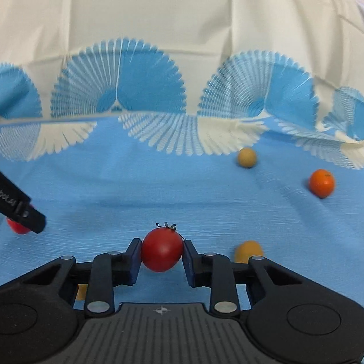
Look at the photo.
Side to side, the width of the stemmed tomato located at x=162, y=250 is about 0.024 m.
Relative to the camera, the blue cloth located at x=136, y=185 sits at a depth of 0.244 m.
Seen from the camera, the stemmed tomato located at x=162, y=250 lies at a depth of 0.121 m.
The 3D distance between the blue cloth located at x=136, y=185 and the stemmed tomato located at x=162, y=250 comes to 0.134 m.
